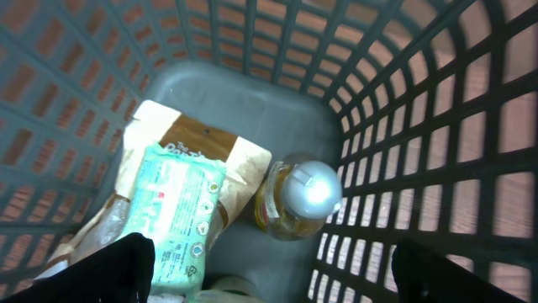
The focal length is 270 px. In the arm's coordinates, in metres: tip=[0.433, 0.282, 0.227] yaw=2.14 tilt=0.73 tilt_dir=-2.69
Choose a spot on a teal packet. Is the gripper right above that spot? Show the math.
Teal packet: at (180, 179)
Spot straight below the gripper: (248, 234)
Error right in the image ≈ -0.066 m
Error up in the image ≈ 0.048 m
Image right, in the arm's axes = (cos(yaw), sin(yaw)) = (cos(2.14), sin(2.14)) = (-0.539, 0.842)
Image up, in the arm's axes = (-sin(yaw), cos(yaw)) = (-0.842, -0.539)
Move = error right × image right + error up × image up = -0.066 × (-0.539, 0.842) + 0.048 × (-0.842, -0.539) = (-0.005, -0.081) m
New position = tip + move = (0.433, 0.282) + (-0.005, -0.081) = (0.428, 0.201) m
Length of the move = √((-0.005)² + (-0.081)²) = 0.081 m
Lined up (within 0.02 m)? 0.081 ≥ 0.02, so no
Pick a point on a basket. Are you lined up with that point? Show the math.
Basket: at (383, 84)
Spot straight below the gripper: (248, 234)
Error right in the image ≈ 0.110 m
Error up in the image ≈ 0.129 m
Image right, in the arm's axes = (cos(yaw), sin(yaw)) = (cos(2.14), sin(2.14)) = (-0.539, 0.842)
Image up, in the arm's axes = (-sin(yaw), cos(yaw)) = (-0.842, -0.539)
Move = error right × image right + error up × image up = 0.110 × (-0.539, 0.842) + 0.129 × (-0.842, -0.539) = (-0.168, 0.023) m
New position = tip + move = (0.433, 0.282) + (-0.168, 0.023) = (0.265, 0.305) m
Length of the move = √((-0.168)² + 0.023²) = 0.170 m
Lined up (within 0.02 m)? 0.170 ≥ 0.02, so no
